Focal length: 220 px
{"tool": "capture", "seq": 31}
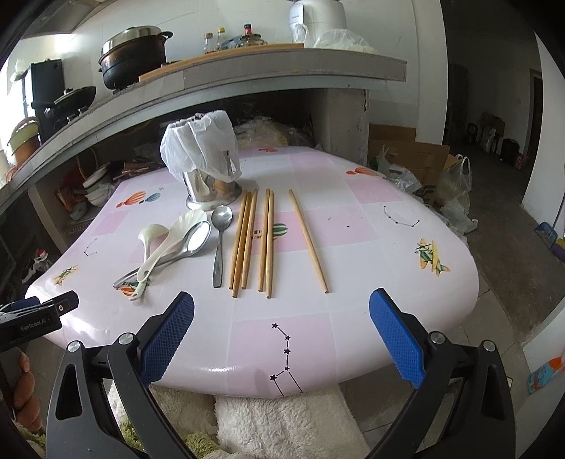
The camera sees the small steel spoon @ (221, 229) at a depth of 33.6 cm.
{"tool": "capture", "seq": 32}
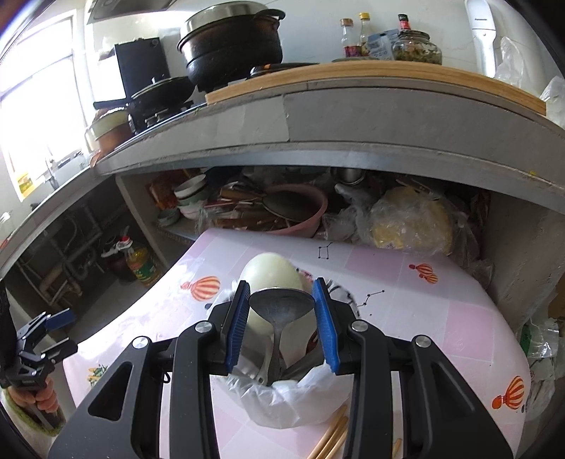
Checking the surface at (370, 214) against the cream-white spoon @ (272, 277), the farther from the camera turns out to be the surface at (370, 214).
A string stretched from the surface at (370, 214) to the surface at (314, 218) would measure 16.3 cm.
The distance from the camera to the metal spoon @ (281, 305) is 11.9 cm.
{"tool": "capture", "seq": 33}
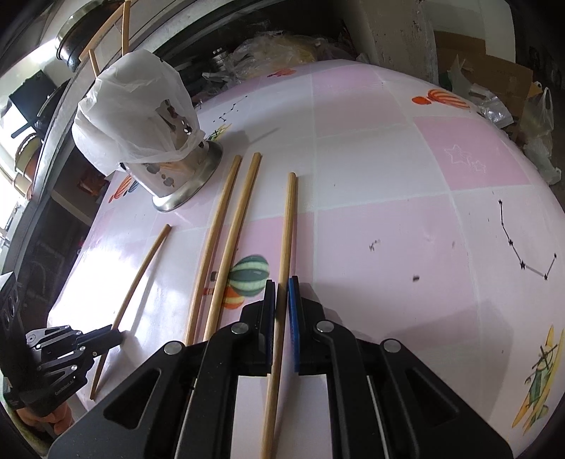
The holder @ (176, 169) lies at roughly 20.8 cm from the camera.
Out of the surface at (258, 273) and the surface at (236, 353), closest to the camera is the surface at (236, 353).
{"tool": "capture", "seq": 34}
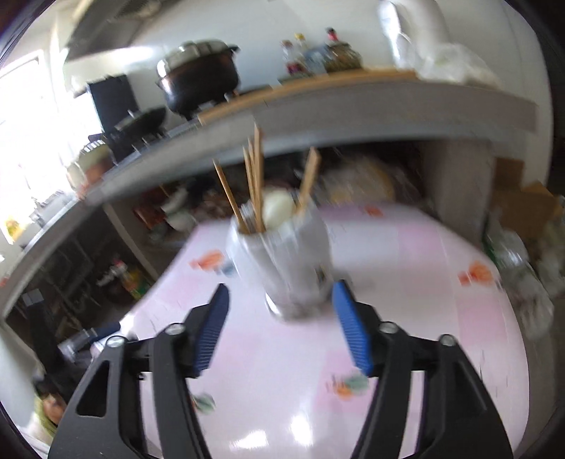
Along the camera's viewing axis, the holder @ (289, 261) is 24.1 cm out.
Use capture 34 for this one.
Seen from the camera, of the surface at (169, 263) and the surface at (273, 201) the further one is the surface at (169, 263).
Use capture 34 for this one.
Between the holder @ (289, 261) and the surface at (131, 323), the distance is 42.8 cm.
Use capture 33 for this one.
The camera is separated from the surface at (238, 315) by 13.4 cm.
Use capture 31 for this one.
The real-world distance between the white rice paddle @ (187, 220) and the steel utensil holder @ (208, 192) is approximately 6.5 cm.
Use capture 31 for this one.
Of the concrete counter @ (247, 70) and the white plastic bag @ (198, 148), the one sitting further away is the concrete counter.
